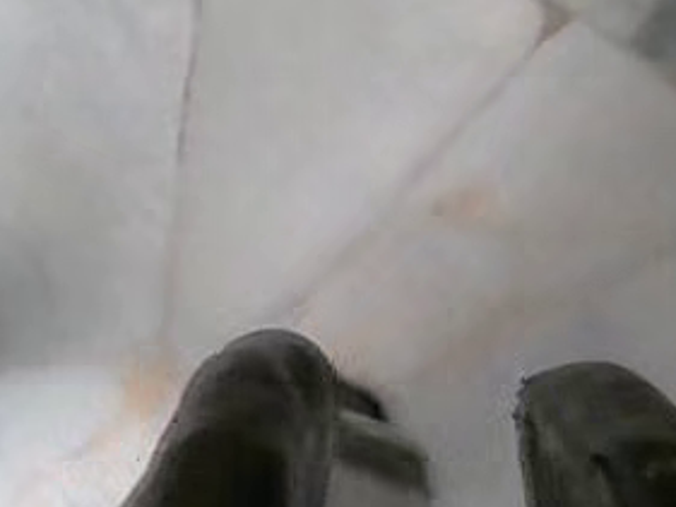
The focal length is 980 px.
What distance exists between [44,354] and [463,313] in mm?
275

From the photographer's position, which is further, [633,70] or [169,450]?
[633,70]

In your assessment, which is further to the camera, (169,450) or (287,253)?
(287,253)

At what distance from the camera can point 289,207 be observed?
0.63 meters

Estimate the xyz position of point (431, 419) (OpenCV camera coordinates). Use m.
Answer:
(0.060, 0.109, 0.624)

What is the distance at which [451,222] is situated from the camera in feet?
2.05

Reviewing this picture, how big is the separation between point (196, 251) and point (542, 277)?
0.22 metres

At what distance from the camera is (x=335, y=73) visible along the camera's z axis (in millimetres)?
627

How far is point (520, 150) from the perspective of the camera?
623 millimetres

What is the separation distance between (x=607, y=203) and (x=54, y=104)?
36.0 centimetres

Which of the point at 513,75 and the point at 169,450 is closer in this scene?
the point at 169,450

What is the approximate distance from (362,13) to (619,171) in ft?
0.63

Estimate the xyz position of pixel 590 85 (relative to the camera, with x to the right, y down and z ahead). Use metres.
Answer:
(0.160, -0.106, 0.622)

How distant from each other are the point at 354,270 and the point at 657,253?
19.7 cm

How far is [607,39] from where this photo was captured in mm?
621

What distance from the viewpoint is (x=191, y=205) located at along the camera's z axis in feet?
2.07

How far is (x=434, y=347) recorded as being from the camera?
625 millimetres

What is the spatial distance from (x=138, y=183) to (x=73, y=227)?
5.1 cm

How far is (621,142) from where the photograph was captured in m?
0.62

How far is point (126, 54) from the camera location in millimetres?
631

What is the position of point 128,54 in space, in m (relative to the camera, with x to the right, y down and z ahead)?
(-0.134, -0.126, 0.631)
